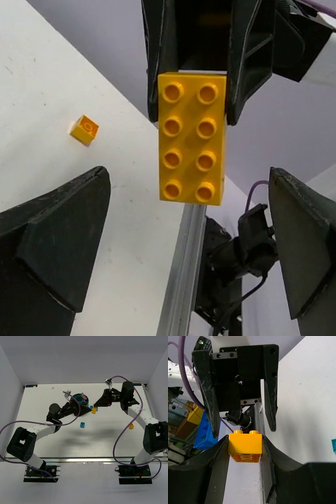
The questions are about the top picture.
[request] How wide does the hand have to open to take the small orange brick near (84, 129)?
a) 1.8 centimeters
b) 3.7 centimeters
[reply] b
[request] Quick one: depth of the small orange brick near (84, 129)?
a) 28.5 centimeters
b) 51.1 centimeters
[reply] b
